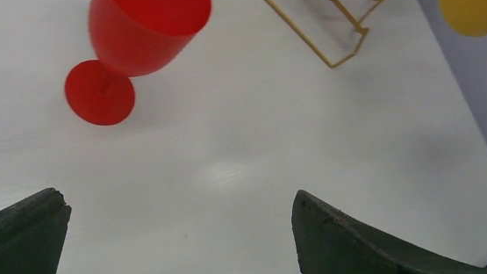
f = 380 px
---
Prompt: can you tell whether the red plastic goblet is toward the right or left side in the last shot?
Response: Left.

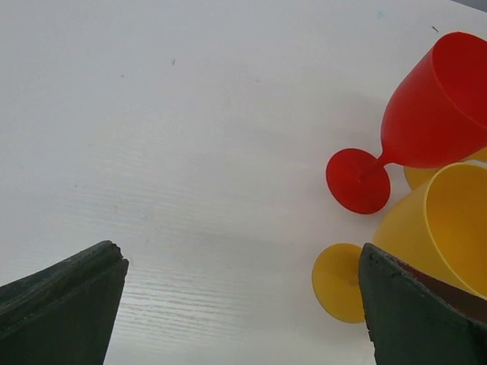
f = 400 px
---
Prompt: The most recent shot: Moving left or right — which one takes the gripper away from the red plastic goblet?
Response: Left.

